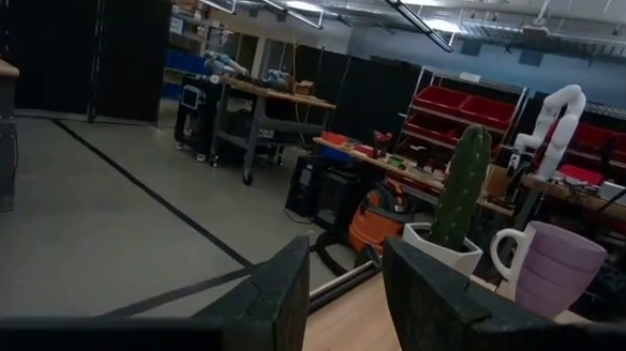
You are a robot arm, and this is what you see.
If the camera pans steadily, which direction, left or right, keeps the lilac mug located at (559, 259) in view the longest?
Right

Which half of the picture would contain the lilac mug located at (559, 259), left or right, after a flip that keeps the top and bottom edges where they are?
Left

